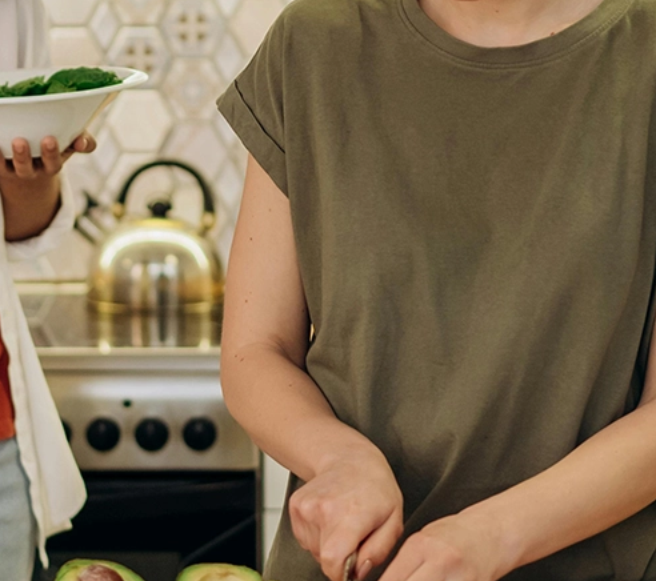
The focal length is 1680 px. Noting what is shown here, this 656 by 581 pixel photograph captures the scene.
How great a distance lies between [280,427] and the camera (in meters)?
1.46

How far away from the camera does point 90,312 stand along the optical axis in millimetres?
2841

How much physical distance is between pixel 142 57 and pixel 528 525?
1985mm

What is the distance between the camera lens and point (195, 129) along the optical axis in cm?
316

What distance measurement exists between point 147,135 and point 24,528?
4.09 feet

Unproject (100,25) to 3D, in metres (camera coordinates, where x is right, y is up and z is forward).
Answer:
(-0.43, 0.50, 3.13)

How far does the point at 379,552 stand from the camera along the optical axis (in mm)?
1323

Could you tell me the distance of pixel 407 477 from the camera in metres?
1.50

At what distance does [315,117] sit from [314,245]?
117 mm

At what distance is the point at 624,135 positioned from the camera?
4.79ft

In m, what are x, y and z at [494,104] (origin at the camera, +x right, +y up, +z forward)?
(0.15, 0.17, 1.50)

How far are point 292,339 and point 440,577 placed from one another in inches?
14.8

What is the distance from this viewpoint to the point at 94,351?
8.31ft

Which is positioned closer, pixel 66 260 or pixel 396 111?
pixel 396 111

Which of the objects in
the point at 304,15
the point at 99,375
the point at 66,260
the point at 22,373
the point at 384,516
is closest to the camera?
the point at 384,516

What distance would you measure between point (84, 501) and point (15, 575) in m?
0.27

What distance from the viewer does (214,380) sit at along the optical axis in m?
2.54

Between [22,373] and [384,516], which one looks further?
[22,373]

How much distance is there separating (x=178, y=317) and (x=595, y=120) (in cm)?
141

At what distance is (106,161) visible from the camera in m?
3.16

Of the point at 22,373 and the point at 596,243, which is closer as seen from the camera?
the point at 596,243

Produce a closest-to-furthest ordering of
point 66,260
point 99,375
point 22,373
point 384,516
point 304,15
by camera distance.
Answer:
point 384,516
point 304,15
point 22,373
point 99,375
point 66,260

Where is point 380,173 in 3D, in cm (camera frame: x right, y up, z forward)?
(5, 10, 150)
